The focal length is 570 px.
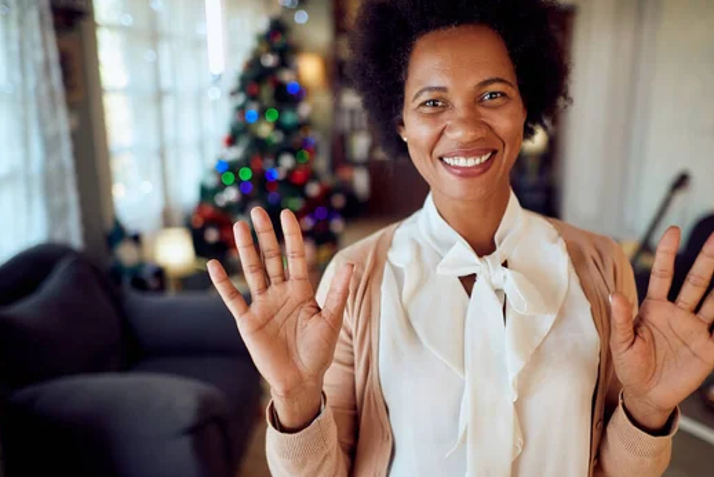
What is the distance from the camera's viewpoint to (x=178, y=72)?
12.7 feet

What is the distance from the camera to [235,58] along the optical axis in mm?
4540

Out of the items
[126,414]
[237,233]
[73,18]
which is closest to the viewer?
[237,233]

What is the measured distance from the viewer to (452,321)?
83 cm

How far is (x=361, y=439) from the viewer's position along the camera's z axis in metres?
0.85

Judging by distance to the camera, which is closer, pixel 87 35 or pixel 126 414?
pixel 126 414

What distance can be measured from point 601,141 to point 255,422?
4435 millimetres

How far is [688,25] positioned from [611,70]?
73 cm

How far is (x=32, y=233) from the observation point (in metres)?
2.45

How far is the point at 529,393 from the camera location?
30.8 inches

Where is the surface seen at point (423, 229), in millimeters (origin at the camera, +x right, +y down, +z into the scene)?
(109, -14, 919)

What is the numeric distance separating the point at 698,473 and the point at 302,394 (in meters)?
1.13

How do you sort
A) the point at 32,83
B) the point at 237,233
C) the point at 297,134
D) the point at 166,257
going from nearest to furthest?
the point at 237,233 < the point at 32,83 < the point at 166,257 < the point at 297,134

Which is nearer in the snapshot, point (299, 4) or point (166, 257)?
point (166, 257)

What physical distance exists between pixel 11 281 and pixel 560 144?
17.2 feet

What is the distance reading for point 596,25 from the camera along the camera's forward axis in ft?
17.0

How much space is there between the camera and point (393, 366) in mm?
813

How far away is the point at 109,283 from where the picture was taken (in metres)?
2.25

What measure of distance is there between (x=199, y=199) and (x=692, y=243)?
3.15 m

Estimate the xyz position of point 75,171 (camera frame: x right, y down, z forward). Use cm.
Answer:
(-135, -32, 277)

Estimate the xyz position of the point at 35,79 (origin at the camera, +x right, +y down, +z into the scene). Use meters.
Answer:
(-1.31, -0.65, 2.37)

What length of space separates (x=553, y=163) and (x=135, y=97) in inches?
167

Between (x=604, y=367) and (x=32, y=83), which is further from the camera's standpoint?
(x=32, y=83)
